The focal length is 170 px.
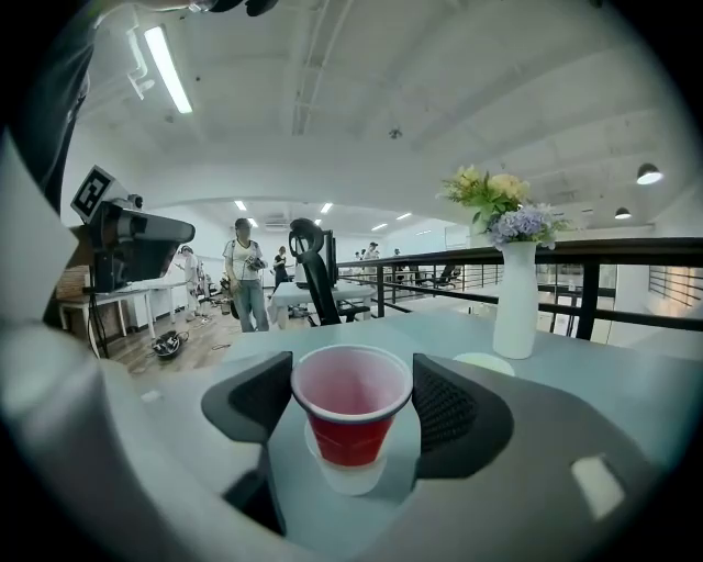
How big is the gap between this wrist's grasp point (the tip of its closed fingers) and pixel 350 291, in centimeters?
123.0

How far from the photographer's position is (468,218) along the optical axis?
4.28 metres

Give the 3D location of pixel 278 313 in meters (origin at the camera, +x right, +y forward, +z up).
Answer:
(-0.531, 1.120, -0.260)

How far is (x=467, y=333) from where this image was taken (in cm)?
40.9

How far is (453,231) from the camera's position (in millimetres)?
4856

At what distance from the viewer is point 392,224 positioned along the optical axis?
5454 mm

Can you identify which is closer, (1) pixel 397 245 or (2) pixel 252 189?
(2) pixel 252 189

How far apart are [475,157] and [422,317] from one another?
4.57 metres

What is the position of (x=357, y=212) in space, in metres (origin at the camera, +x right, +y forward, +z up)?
(0.159, 5.340, 2.163)

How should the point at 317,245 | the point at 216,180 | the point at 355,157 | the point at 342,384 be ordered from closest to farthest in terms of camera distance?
the point at 342,384, the point at 317,245, the point at 216,180, the point at 355,157

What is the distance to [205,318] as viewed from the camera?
9.369ft

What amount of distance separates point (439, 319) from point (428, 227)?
5506mm

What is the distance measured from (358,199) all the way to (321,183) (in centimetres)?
78.2

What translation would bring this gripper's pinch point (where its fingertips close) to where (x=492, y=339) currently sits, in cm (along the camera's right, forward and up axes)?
(37.2, 23.8, -11.0)

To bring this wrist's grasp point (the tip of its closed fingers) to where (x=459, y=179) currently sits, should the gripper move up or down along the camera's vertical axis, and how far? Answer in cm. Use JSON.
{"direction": "up", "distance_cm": 25.0}

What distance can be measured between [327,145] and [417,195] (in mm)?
2273

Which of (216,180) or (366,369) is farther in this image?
(216,180)

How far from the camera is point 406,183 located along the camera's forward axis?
3384mm

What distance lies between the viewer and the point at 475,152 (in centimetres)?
273.2

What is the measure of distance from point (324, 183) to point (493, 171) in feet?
13.71

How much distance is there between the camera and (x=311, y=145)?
2.60 metres

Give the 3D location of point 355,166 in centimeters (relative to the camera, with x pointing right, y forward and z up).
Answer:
(5.1, 294.8, 220.0)

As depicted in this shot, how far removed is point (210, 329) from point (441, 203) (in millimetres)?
5762

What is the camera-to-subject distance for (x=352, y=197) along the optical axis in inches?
120.82

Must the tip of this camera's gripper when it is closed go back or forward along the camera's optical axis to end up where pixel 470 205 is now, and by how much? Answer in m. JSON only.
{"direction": "forward", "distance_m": 0.182}

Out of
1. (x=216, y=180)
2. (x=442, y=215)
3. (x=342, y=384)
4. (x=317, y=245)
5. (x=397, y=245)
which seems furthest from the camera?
(x=397, y=245)

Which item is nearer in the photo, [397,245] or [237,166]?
[237,166]
